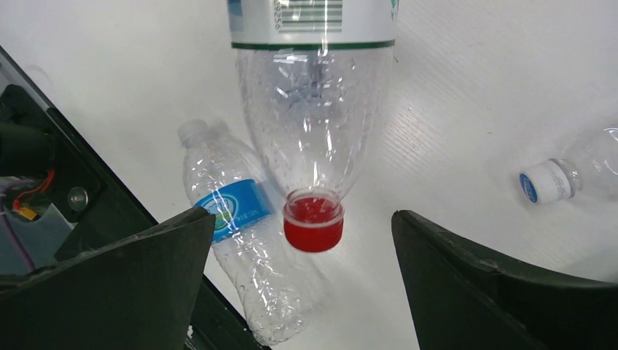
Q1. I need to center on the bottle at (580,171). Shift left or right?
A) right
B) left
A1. A

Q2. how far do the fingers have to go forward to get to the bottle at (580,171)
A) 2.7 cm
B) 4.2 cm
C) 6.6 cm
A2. C

